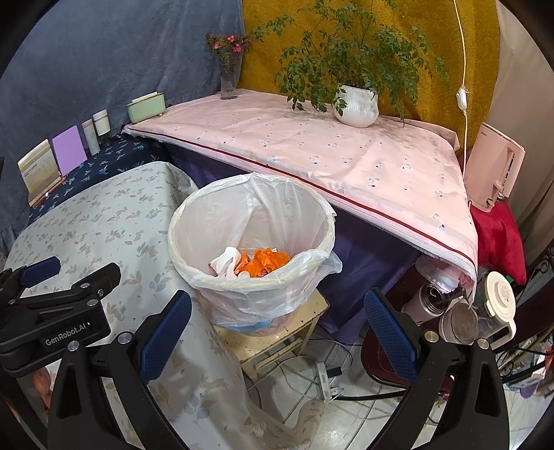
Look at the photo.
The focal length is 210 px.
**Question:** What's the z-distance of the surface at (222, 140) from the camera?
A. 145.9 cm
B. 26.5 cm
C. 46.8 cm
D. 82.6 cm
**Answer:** C

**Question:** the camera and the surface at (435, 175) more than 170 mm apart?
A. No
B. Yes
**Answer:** B

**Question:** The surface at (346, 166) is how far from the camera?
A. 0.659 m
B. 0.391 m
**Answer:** B

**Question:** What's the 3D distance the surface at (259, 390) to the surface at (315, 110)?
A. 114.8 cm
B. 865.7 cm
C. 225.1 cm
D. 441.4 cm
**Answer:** A

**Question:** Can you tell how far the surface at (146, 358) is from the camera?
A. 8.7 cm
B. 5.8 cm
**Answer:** B

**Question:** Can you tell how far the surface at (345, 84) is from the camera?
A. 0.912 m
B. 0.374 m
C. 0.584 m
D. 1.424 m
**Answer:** C

